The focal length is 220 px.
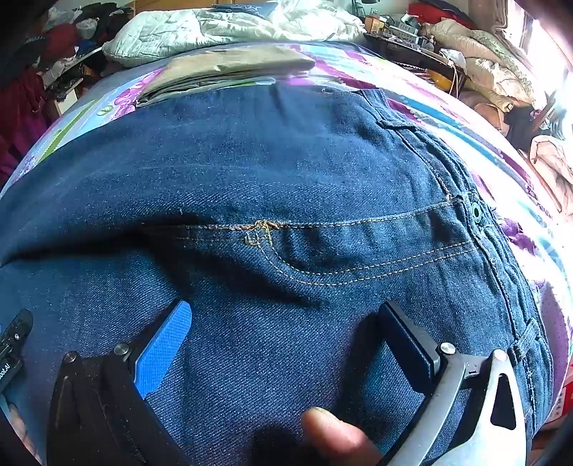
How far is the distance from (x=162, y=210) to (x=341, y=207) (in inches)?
4.03

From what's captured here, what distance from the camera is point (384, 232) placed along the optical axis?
12.1 centimetres

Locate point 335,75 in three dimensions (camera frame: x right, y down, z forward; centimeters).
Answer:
(9.5, -32.1, 33.8)

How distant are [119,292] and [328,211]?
0.127 metres

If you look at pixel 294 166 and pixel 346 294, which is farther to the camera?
pixel 294 166

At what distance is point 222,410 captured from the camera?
71mm

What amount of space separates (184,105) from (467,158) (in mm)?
363

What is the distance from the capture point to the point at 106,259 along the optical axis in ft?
0.334

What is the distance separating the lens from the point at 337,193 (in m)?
0.130

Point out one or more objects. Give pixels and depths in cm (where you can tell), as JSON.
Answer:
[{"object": "button", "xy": [476, 212]}, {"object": "pale quilt", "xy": [214, 28]}, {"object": "folded khaki garment", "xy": [228, 68], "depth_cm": 26.6}, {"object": "jeans", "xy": [286, 172], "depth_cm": 14.4}]

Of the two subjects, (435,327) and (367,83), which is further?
(367,83)

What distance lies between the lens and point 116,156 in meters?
0.155

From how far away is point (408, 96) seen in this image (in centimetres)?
29.7

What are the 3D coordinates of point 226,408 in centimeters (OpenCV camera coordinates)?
(-2.6, 7.3, 7.2)

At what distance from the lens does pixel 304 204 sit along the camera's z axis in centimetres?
12.4

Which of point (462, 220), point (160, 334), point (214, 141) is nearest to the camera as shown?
point (160, 334)

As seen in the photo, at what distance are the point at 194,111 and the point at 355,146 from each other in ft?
0.591

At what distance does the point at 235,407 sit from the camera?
0.240ft
